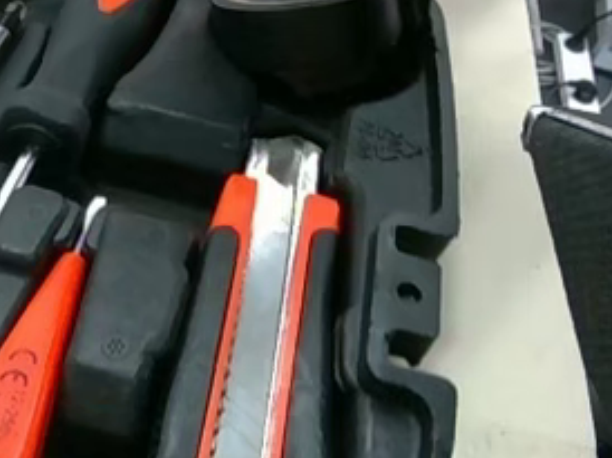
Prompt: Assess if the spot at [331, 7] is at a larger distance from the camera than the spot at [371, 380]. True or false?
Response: True

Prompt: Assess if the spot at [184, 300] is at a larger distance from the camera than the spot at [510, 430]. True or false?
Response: False

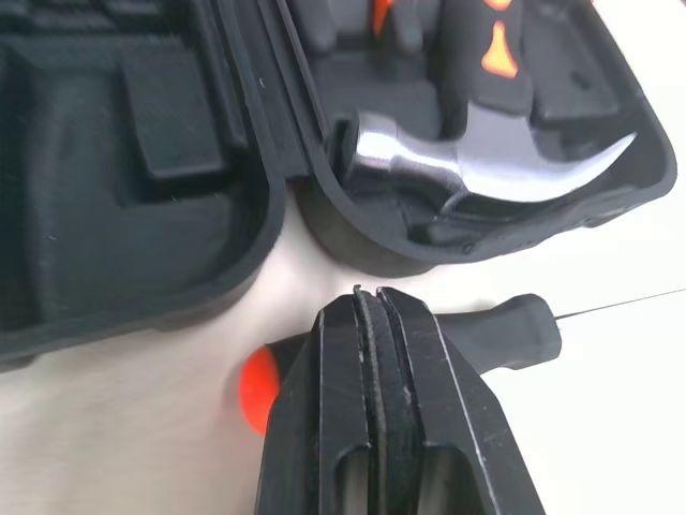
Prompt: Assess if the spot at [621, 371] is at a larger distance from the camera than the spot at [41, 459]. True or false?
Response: True

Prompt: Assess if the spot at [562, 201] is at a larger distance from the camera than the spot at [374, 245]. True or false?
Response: True

